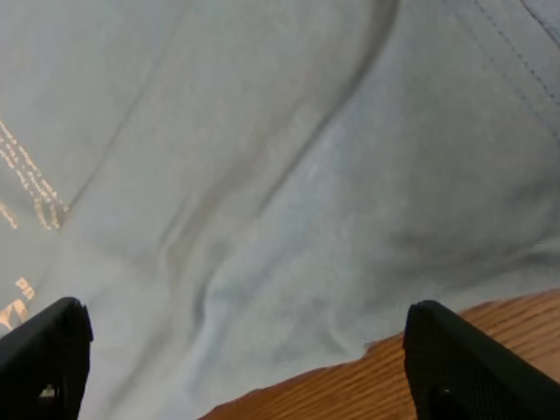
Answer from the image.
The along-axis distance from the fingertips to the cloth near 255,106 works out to 0.111m.
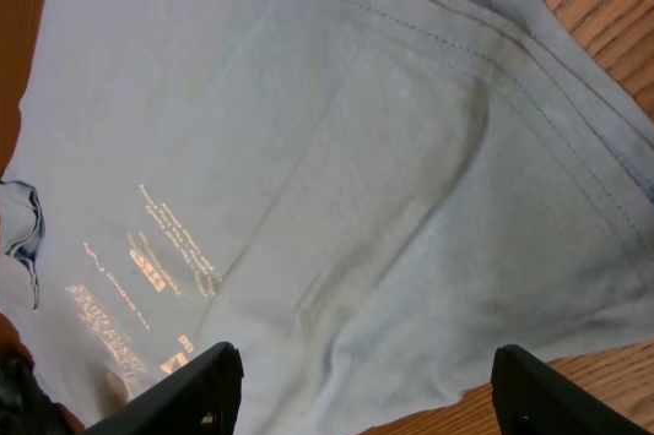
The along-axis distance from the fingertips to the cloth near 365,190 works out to 0.113m.
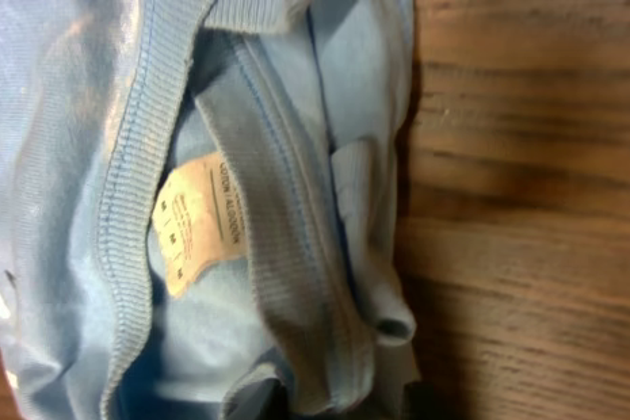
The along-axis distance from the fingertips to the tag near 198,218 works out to 0.034m.
